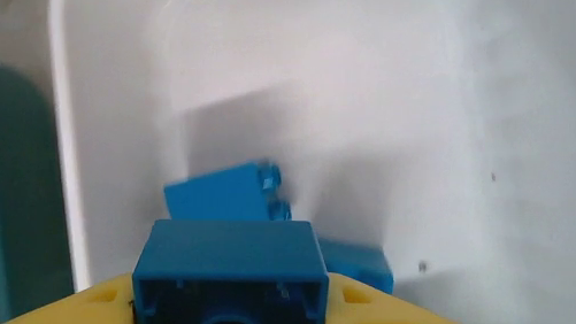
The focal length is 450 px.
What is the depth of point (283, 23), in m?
0.200
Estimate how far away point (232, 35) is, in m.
0.205
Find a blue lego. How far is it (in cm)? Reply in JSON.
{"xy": [229, 292], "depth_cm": 7.7}
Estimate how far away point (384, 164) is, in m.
0.190
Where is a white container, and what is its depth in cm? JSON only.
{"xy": [90, 31], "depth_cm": 16.7}
